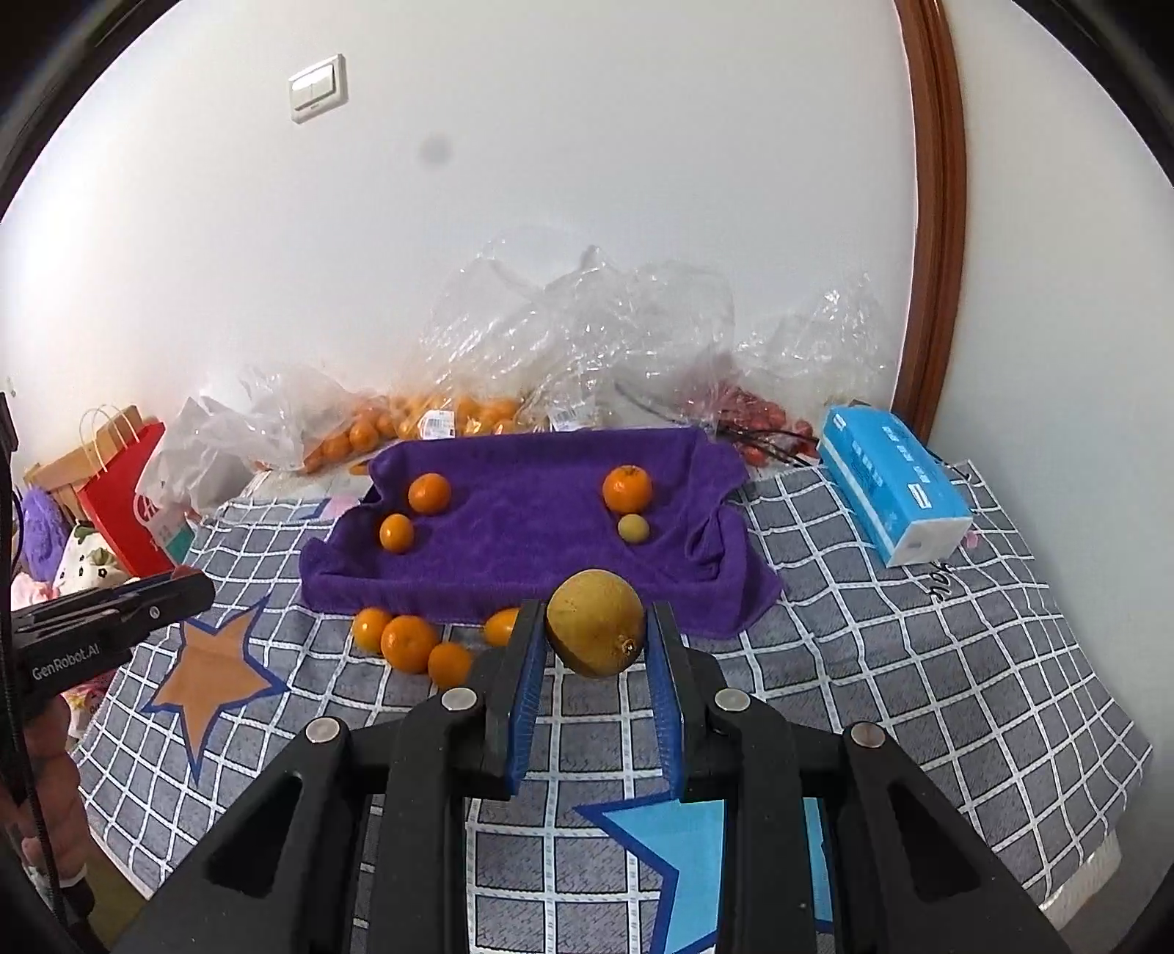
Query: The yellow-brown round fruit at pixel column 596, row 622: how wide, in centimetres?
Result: Close to 2.5cm.
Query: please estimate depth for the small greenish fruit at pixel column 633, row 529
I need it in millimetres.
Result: Roughly 359mm from the viewpoint.
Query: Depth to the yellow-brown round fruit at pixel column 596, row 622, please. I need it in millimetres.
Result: The camera is 108mm from the yellow-brown round fruit at pixel column 596, row 622.
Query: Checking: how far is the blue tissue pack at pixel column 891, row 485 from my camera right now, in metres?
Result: Close to 0.305m.
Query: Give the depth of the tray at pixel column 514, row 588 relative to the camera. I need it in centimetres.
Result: The camera is 29.9cm from the tray at pixel column 514, row 588.
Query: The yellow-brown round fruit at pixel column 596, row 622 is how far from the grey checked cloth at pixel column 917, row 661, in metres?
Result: 0.272m
